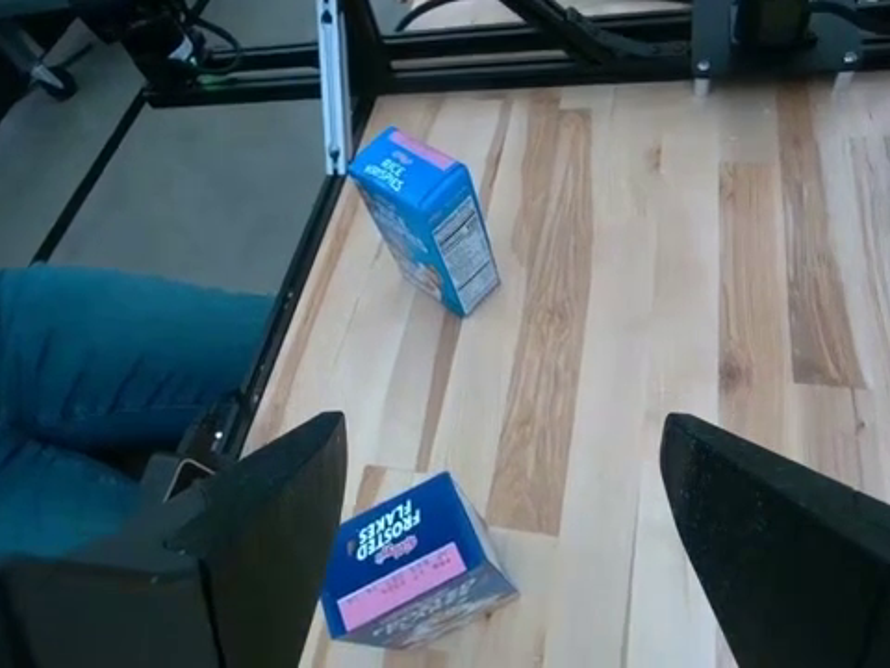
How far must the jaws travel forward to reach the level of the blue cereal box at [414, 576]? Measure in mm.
102 millimetres
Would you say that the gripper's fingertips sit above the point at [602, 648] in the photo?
Yes
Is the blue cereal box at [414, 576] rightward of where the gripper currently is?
No
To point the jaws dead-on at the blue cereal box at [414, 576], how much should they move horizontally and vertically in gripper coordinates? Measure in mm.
Left: 25 millimetres / down: 121 millimetres
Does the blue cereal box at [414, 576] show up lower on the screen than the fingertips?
Yes
